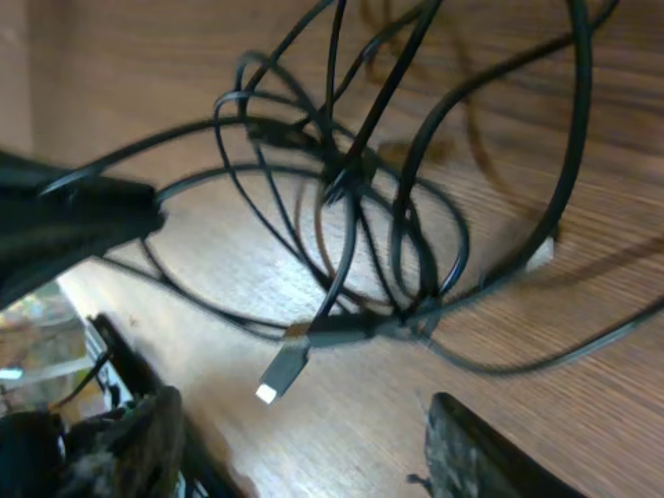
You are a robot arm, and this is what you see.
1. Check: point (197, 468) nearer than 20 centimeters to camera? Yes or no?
no
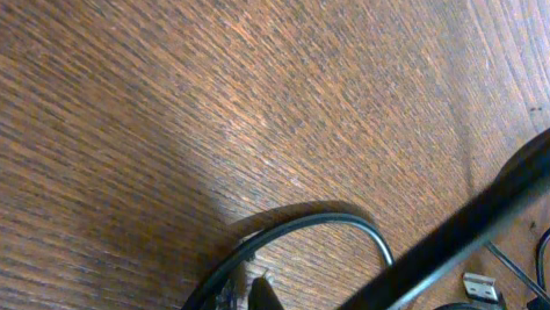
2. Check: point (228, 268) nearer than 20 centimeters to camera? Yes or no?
yes
